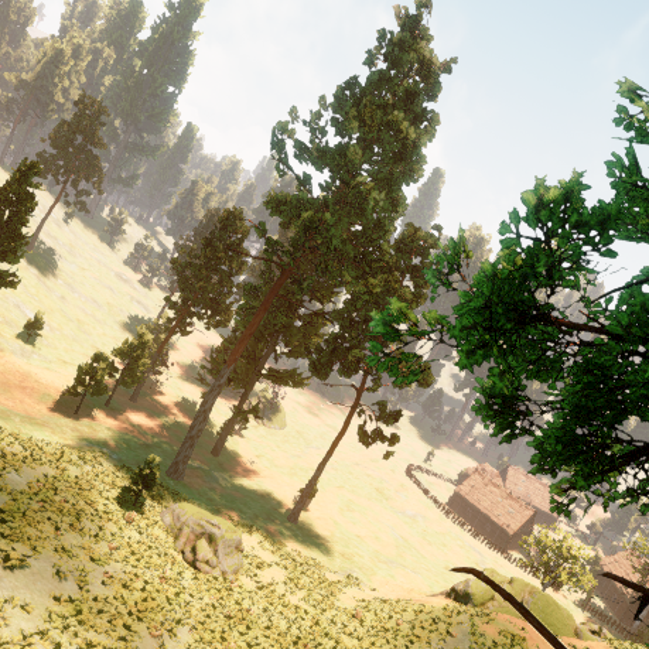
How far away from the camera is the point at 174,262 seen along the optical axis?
49.6 meters

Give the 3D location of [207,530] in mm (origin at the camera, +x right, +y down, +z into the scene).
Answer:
(-7170, 12895, 28156)

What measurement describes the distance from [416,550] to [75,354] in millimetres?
47527

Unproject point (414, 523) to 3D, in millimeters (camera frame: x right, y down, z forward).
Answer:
(12811, 27949, 60648)

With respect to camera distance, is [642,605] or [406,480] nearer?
[642,605]

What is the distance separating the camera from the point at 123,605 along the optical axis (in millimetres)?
19323

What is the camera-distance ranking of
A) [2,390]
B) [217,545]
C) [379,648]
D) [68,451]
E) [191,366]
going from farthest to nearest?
[191,366] > [2,390] > [68,451] > [217,545] > [379,648]

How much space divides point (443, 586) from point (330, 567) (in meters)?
15.0

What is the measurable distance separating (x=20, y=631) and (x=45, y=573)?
12.1 ft

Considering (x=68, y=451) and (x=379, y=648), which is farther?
(x=68, y=451)

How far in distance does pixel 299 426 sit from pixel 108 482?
48683mm

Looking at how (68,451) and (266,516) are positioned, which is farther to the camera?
(266,516)

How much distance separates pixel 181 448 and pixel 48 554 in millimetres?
19615

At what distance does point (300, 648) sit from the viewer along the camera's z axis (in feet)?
72.2

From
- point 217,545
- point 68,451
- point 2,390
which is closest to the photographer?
point 217,545

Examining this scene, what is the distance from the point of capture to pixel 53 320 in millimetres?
61748

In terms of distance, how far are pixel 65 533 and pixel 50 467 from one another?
8593 millimetres

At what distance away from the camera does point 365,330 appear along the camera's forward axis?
38.7m

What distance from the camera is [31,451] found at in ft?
98.1

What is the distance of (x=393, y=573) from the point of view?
4021 cm

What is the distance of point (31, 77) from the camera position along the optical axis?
86783 millimetres

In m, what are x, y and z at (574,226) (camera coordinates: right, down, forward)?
(2.30, -0.89, 4.01)

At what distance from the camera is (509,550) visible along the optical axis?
71.3 meters
